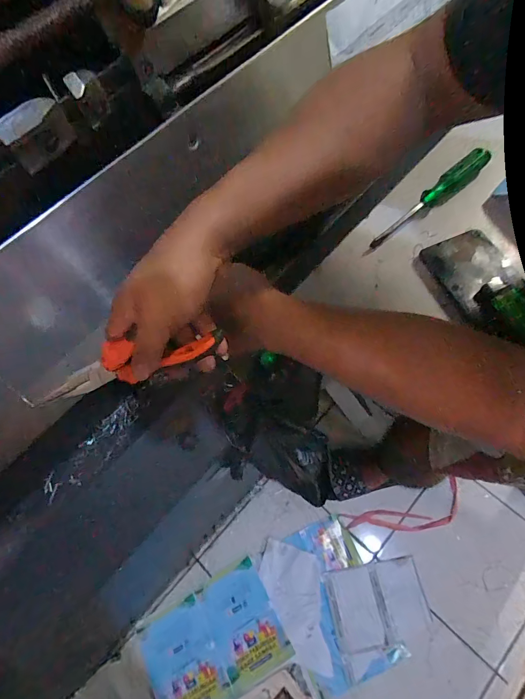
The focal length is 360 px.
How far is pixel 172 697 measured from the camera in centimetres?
77.1

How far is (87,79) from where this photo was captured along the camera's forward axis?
274mm

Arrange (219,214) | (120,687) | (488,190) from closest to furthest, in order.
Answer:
(219,214) < (488,190) < (120,687)

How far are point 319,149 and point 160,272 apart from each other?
0.150 m

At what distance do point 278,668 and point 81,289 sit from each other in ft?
2.936

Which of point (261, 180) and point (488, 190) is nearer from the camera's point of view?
point (261, 180)

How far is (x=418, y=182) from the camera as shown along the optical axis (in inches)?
16.91

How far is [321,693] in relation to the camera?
751mm

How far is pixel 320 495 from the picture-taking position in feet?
1.794

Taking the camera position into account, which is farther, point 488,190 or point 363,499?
point 363,499

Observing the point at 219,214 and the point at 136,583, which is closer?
the point at 219,214

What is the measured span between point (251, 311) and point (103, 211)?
6.01 inches

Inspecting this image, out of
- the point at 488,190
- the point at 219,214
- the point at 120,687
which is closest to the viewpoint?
the point at 219,214

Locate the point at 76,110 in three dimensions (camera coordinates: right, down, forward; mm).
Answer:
(-144, -186, 277)

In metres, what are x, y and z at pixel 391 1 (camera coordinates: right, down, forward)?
(0.150, -0.403, 0.413)

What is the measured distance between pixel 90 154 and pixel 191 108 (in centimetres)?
9.7

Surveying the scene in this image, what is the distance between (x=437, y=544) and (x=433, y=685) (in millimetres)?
270

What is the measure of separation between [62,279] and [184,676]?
2.984 ft

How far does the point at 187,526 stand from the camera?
35.03 inches

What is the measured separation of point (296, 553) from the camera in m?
0.860

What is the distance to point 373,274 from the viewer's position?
1.272 ft

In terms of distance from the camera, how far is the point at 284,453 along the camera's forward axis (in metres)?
0.527

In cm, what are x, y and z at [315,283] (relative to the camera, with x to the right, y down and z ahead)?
(5.7, -7.1, 38.5)
